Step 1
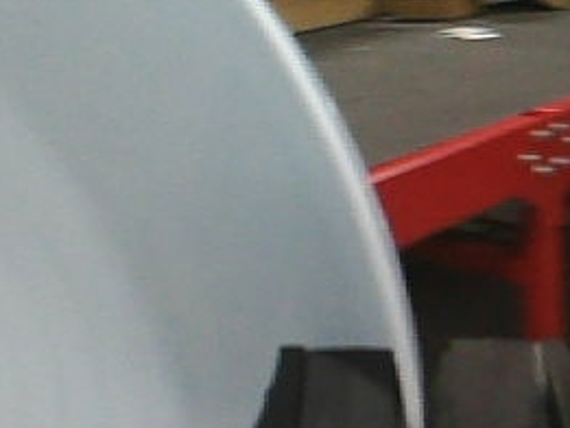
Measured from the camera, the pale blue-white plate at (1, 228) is 17.0 cm away.
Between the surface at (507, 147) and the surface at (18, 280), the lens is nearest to the surface at (18, 280).
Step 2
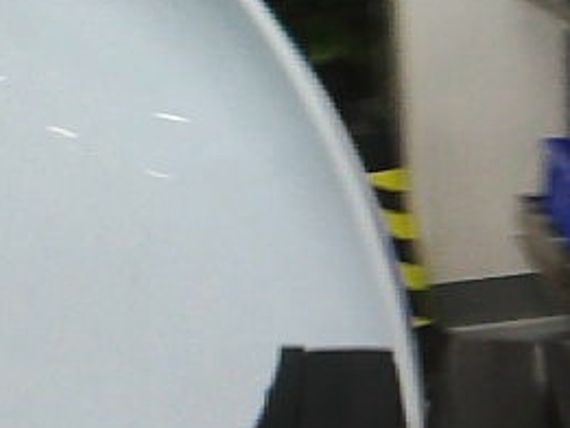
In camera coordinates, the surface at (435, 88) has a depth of 217.6 cm.
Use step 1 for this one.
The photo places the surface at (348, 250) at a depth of 12.7 cm.
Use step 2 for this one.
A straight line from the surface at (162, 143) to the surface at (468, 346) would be 8.2 cm long.
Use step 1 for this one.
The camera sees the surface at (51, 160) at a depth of 16.3 cm.
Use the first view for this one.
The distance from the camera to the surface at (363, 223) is 12.4 cm.
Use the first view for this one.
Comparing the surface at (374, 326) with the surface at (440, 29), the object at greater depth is the surface at (440, 29).
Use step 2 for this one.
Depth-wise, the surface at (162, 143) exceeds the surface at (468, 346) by 6.9 cm.
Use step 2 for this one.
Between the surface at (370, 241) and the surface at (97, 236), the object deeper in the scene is the surface at (97, 236).
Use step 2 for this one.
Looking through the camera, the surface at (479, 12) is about 212.1 cm away.
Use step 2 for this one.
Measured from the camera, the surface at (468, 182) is 223.2 cm away.
